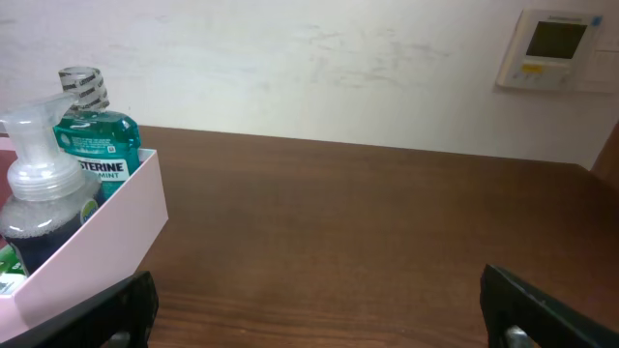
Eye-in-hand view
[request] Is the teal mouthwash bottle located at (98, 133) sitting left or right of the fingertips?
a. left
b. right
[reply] a
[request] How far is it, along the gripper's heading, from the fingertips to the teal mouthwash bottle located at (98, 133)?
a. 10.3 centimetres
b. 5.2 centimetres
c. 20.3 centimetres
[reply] c
